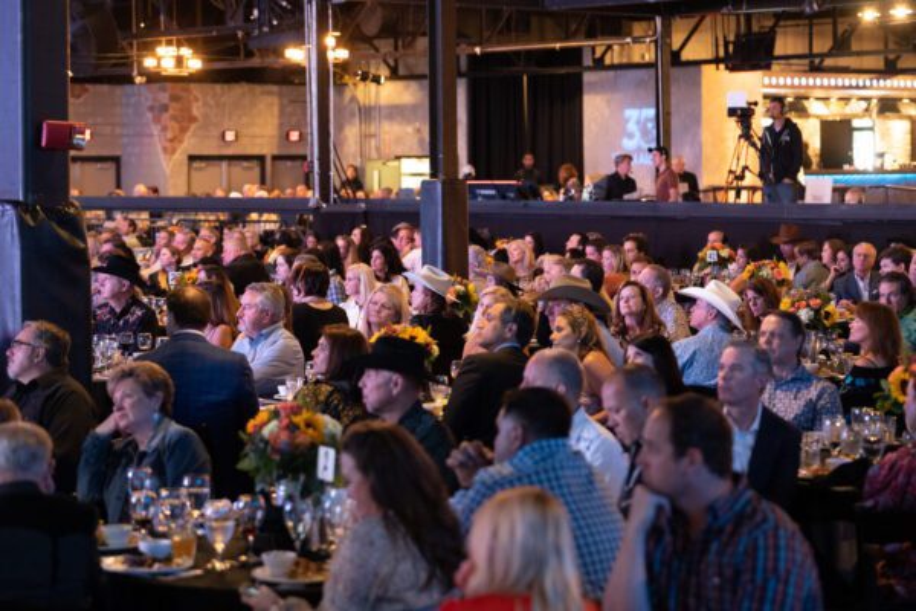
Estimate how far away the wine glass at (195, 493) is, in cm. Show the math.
Opposite edges: (196, 474), (196, 519)
True size ≈ 15.1 cm
Size in pixels = 519 - 474 = 45 px
Focal length ≈ 1790 px
Distance = focal length * true size / size in pixels = 1790 * 15.1 / 45 = 600.6 cm
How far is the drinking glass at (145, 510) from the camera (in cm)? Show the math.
Opposite edges: (144, 489), (144, 530)
True size ≈ 13.7 cm
Size in pixels = 530 - 489 = 41 px
Distance = focal length * true size / size in pixels = 1790 * 13.7 / 41 = 598.1 cm
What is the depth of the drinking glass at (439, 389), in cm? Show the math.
Opposite edges: (441, 376), (441, 402)
True size ≈ 13.7 cm
Size in pixels = 402 - 376 = 26 px
Distance = focal length * true size / size in pixels = 1790 * 13.7 / 26 = 943.2 cm
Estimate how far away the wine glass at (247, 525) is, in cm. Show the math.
Opposite edges: (246, 494), (255, 550)
True size ≈ 18.7 cm
Size in pixels = sqrt((255 - 246)^2 + (550 - 494)^2) = 57 px
Distance = focal length * true size / size in pixels = 1790 * 18.7 / 57 = 587.2 cm
